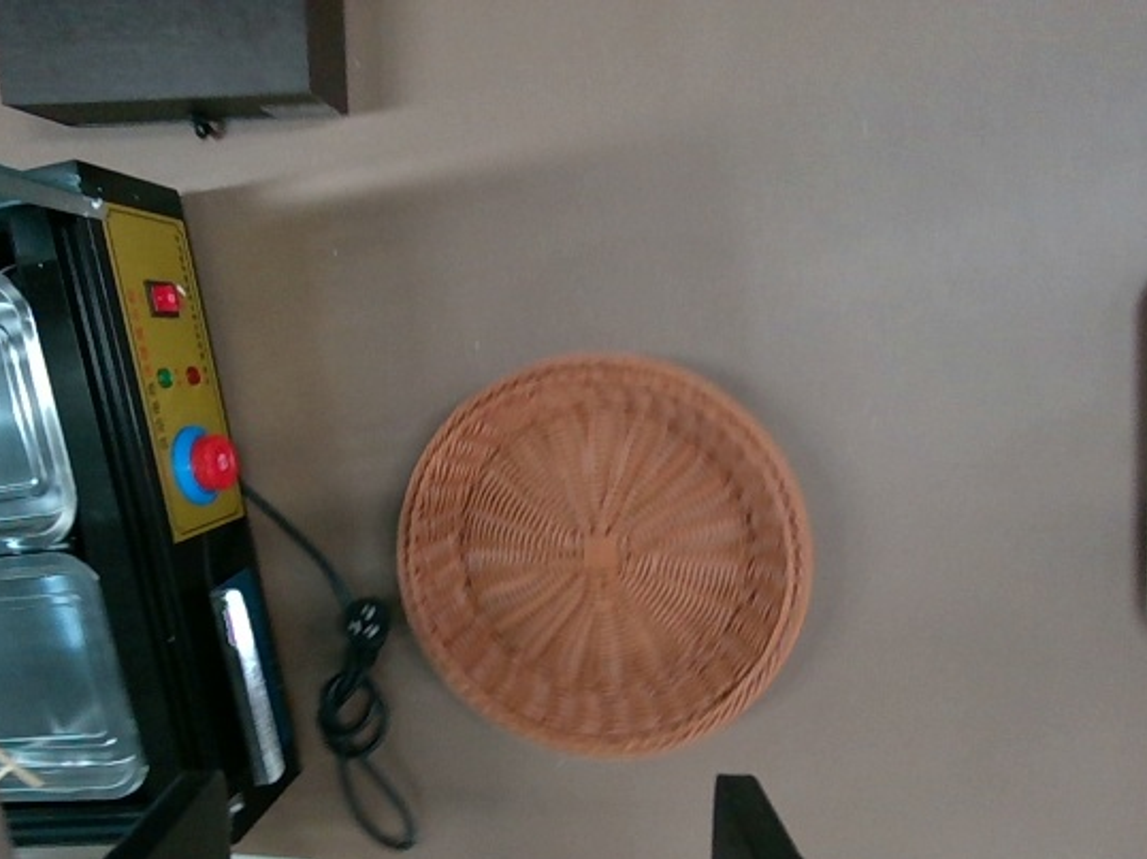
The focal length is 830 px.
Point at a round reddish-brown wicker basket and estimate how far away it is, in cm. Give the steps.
Position in the image: (606, 542)
Edges: (399, 556), (811, 556)
Size in the image = 811 - 399 = 412 px
Physical size ≈ 29.0 cm
Distance from the camera = focal length * physical size / size in the image = 830 * 29.0 / 412 = 58.4 cm
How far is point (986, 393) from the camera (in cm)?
56.8
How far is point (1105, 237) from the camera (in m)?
0.536
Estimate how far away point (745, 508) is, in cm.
59.3
